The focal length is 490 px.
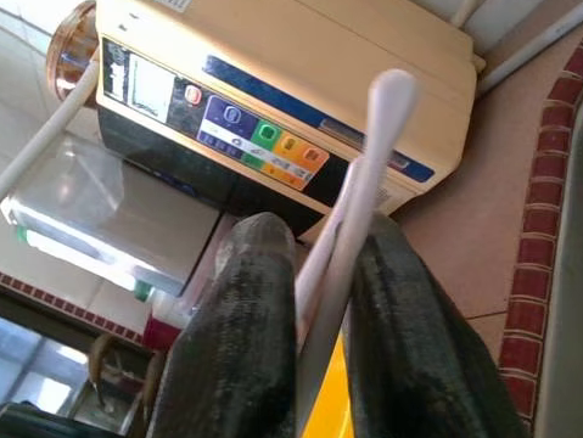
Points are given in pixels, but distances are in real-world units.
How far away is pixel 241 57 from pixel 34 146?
0.20 meters

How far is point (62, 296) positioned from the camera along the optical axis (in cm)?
86.5

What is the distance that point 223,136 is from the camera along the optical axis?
0.39 m

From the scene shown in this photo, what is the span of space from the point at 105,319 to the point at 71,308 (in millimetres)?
62

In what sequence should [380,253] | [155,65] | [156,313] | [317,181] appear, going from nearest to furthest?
[380,253] → [155,65] → [317,181] → [156,313]

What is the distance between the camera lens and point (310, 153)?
0.37 m

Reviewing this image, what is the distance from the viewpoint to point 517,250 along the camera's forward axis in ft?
0.89

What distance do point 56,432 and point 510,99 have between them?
48.6 centimetres

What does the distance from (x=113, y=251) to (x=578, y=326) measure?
1.404 feet

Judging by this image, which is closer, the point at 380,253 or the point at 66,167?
the point at 380,253

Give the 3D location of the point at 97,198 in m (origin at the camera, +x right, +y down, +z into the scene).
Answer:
(-0.205, -0.022, 0.510)

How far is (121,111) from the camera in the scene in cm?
41.7

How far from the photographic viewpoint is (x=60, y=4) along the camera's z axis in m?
0.59

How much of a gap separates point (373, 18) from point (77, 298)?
739 millimetres

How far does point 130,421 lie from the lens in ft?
2.03

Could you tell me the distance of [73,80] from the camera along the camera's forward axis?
18.90 inches

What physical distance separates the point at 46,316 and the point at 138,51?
0.70 meters

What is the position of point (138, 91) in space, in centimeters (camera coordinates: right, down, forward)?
(-12.2, -10.1, 38.2)

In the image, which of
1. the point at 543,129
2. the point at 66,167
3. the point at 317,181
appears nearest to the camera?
the point at 543,129

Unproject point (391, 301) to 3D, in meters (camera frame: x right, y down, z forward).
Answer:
(0.013, 0.011, 0.066)

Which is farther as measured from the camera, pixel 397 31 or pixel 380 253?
pixel 397 31

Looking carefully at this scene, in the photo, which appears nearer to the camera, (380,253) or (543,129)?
(380,253)

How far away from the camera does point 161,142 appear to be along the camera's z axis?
0.45 meters
